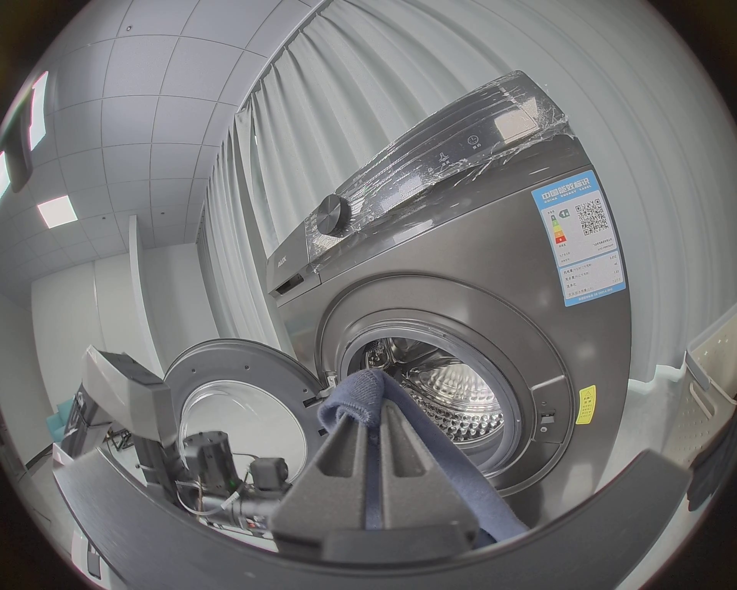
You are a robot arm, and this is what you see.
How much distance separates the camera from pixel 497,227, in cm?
Approx. 16.2 centimeters
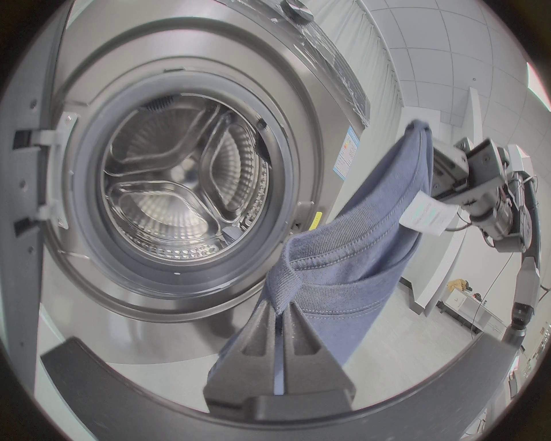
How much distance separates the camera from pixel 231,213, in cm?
Approx. 54.2 centimeters
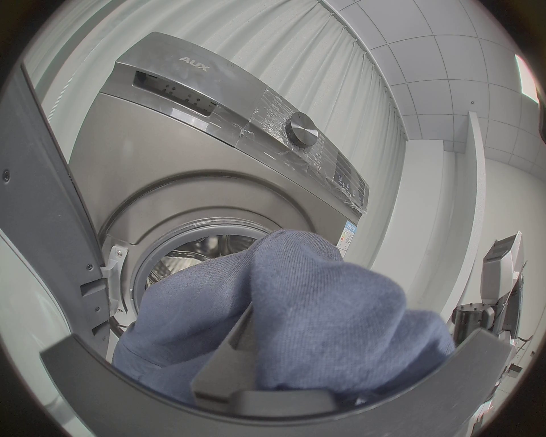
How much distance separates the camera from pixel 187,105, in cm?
Approx. 13.7 centimeters
